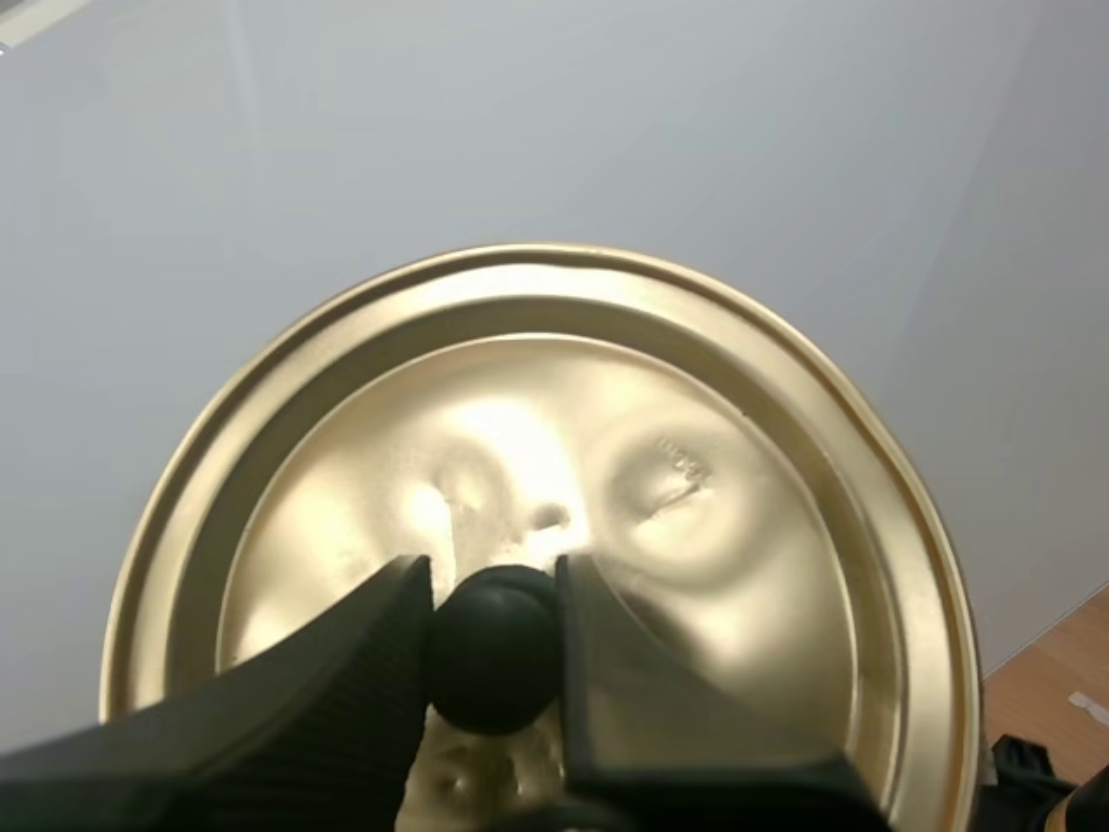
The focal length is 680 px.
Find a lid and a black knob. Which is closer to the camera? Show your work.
Lid: at (532, 406), depth ≈ 14.5 cm
Black knob: at (494, 640), depth ≈ 10.9 cm
Compare the depths: 10.9 < 14.5
Answer: black knob
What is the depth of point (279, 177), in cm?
37.2
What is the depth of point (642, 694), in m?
0.069
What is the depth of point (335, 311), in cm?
14.6
